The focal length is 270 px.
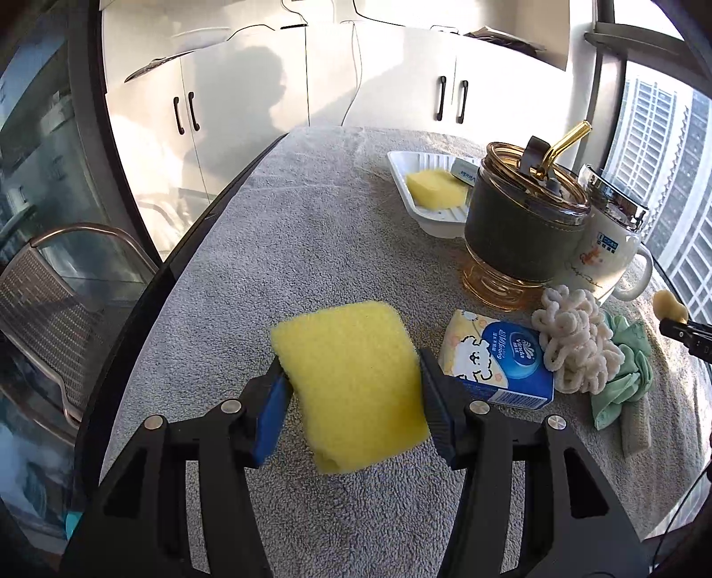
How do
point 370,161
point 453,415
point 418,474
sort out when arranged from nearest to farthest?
point 453,415, point 418,474, point 370,161

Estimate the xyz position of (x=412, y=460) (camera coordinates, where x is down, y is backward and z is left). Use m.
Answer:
(0.095, -0.124, -0.032)

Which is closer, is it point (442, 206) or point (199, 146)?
point (442, 206)

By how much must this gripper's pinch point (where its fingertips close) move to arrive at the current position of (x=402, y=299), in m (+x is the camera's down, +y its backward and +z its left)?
(-0.023, -0.075, -0.038)

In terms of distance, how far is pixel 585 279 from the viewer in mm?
165

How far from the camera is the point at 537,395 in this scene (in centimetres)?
12.1

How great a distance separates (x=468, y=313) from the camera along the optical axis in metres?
0.166

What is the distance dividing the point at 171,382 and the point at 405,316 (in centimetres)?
17.4

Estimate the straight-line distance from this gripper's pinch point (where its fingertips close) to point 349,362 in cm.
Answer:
3.4

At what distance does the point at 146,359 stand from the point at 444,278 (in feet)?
0.822

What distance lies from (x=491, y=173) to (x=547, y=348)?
113 mm

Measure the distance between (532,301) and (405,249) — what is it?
123 millimetres

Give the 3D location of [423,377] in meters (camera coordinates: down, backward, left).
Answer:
(0.035, -0.095, -0.026)

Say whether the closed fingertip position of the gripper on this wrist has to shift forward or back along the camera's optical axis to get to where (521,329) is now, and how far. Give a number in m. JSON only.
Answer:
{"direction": "forward", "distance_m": 0.023}

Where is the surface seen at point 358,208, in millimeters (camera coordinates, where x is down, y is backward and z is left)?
(-84, -298, -6)

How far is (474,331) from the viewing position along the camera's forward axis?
154 millimetres

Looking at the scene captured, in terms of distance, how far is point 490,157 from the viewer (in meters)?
0.146

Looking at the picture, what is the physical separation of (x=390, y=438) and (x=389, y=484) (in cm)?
5.8

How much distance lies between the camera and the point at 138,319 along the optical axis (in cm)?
18.9

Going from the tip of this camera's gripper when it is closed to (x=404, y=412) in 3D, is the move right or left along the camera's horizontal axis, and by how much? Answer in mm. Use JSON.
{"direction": "right", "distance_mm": 19}

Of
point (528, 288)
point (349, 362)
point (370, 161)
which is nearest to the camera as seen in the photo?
point (349, 362)

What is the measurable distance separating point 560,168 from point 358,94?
605 mm

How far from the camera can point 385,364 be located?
10.0 cm

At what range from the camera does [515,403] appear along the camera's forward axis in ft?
0.437

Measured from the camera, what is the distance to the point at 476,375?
0.134 meters

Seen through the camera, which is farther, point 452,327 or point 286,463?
point 452,327
